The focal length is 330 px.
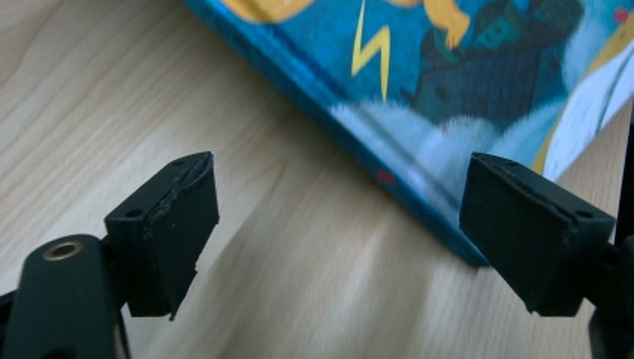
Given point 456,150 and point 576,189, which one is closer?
point 456,150

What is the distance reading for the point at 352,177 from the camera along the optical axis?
12.7 cm

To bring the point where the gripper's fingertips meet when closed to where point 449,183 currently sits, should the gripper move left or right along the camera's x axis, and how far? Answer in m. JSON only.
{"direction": "right", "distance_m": 0.035}

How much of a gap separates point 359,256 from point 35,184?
115mm

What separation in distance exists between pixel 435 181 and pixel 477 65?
0.04 meters

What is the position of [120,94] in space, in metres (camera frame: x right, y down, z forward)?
(-0.081, -0.035, 0.132)

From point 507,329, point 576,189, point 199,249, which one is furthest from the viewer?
point 576,189

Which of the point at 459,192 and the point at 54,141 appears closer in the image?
the point at 459,192

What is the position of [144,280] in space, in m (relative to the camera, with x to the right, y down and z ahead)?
(-0.036, 0.021, 0.068)

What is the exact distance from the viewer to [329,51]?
107 millimetres

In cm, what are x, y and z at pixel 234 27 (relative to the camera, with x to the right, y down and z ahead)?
(-2.6, -4.8, 10.2)

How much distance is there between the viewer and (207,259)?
10.7 cm

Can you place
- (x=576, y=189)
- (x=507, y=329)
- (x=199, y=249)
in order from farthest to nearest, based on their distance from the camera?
(x=576, y=189) → (x=507, y=329) → (x=199, y=249)

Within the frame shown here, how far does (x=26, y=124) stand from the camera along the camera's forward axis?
121mm

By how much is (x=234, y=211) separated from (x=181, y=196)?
4.1cm

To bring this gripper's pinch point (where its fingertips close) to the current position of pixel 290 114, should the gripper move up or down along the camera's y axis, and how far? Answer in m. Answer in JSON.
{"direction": "up", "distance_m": 0.023}

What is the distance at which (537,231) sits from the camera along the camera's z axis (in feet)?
0.21

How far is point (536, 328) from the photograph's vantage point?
0.358 feet

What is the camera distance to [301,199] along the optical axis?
0.12 metres

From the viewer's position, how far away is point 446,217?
0.10 metres

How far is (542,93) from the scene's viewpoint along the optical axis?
0.10 meters

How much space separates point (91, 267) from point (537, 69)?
0.422 ft

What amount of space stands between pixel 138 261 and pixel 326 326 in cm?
6.1

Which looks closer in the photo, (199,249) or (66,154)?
(199,249)

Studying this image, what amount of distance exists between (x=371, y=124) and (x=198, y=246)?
57 millimetres

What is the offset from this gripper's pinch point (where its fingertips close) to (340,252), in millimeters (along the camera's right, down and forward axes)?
(3, 30, 6)

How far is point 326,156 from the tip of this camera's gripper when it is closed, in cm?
2.3
